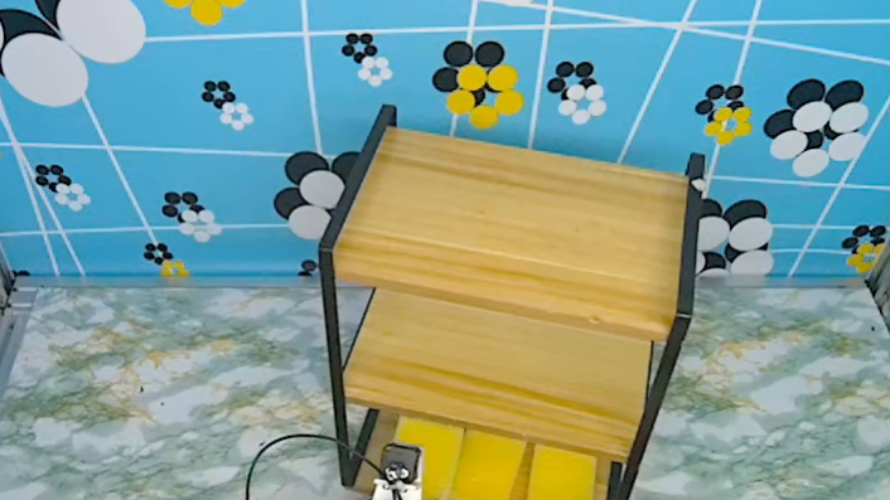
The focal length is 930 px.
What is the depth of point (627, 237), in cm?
78.8
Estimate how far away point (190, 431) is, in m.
1.083
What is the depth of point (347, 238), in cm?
78.3
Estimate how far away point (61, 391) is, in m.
1.122
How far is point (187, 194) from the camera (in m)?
1.172
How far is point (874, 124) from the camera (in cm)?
108.2
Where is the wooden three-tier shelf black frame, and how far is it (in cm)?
(473, 287), 75.2 cm
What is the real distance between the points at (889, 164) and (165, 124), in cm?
86.7
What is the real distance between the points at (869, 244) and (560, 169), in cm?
60.8
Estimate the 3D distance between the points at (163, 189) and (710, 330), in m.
0.712
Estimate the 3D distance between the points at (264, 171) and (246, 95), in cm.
11.2
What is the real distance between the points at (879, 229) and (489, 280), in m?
0.715
